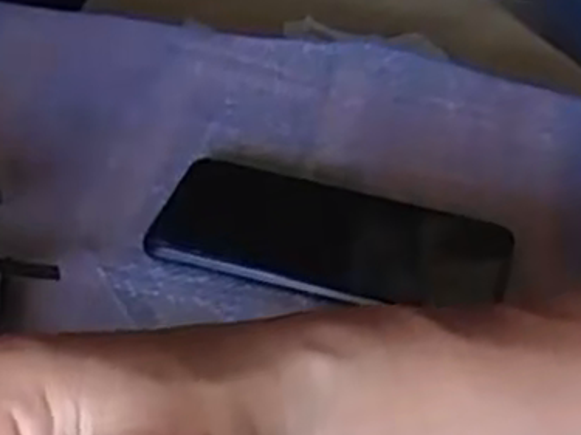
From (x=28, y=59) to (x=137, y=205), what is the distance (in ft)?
0.432

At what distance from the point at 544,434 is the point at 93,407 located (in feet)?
0.514

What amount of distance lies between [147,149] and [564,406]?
0.937 feet

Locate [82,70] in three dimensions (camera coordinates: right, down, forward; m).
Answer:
(-0.114, -0.081, 0.599)

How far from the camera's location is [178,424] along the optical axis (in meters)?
0.257

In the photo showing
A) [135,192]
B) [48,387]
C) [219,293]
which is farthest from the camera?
[135,192]

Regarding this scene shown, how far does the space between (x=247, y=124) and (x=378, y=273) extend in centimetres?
13.2

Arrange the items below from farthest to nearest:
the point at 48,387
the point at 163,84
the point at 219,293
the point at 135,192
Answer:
the point at 163,84 > the point at 135,192 > the point at 219,293 > the point at 48,387

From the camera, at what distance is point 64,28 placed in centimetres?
63.3

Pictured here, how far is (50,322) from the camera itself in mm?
462

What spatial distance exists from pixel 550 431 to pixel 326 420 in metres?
0.086

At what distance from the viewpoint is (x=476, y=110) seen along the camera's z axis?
0.609 metres

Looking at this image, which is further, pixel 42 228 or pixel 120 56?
pixel 120 56

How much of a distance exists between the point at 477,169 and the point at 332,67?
0.379ft

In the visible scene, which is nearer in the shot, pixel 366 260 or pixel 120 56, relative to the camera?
pixel 366 260

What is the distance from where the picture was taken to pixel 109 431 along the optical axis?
251mm

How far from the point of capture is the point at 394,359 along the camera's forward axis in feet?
1.038

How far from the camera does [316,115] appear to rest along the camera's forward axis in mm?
597

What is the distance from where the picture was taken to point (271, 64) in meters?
0.627

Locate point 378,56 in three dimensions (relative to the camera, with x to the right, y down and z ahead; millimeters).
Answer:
(53, -97, 648)

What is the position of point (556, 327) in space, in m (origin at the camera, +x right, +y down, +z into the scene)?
(0.089, 0.037, 0.356)

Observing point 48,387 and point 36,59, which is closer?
point 48,387

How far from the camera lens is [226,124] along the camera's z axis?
1.908 feet
